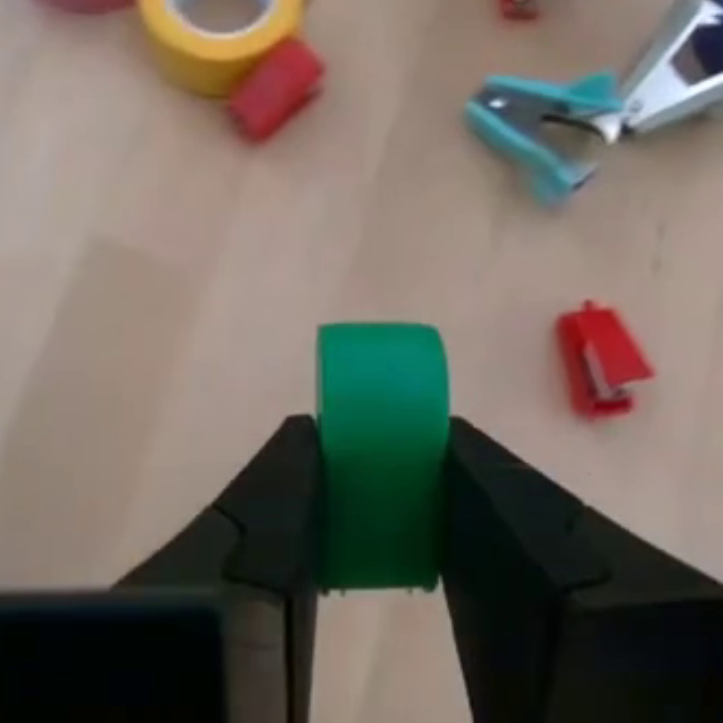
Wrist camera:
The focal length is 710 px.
Which side of the green tape roll is the teal staple remover not on, right or left? Answer: left
Moving straight at a fixed speed, which of the green tape roll or the teal staple remover would take the camera fewer seconds to touch? Answer: the green tape roll
Suppose a detector swapped the horizontal pixel positions of the teal staple remover and the green tape roll, with x growing rightward. Would the x-value it gives the teal staple remover be too large or too small? Answer: too small
Treated as a south-up map, would the green tape roll lie to the north of the teal staple remover? Answer: yes
If the screen darkens row by row starting at the top, which of the teal staple remover or the green tape roll goes dark first? Answer: the teal staple remover
If a ripple spread out evenly in all directions from the camera, which object would it pass first, the green tape roll or the teal staple remover? Answer: the green tape roll
